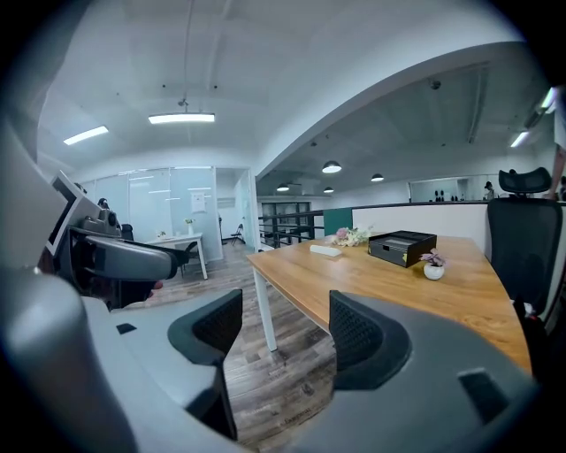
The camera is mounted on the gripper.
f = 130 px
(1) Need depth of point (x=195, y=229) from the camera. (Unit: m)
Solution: about 2.83 metres
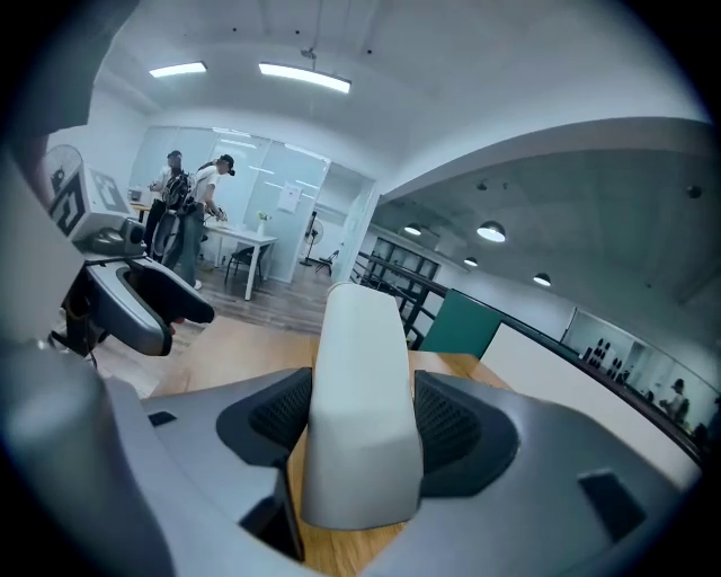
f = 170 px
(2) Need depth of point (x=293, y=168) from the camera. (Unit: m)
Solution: about 2.44 metres
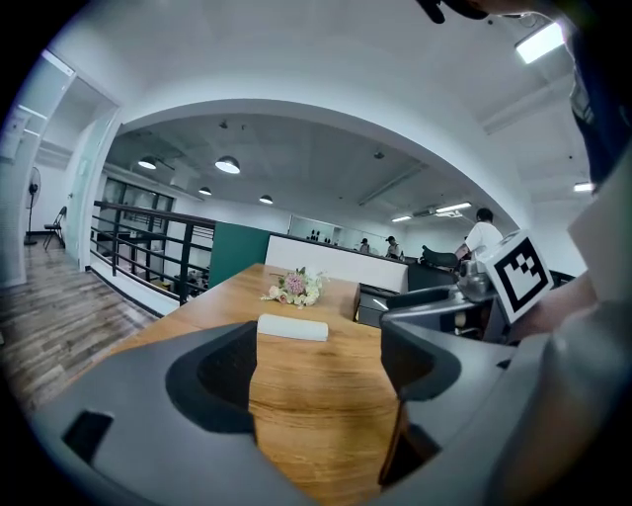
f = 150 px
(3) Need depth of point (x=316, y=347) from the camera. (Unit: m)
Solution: about 0.30 metres
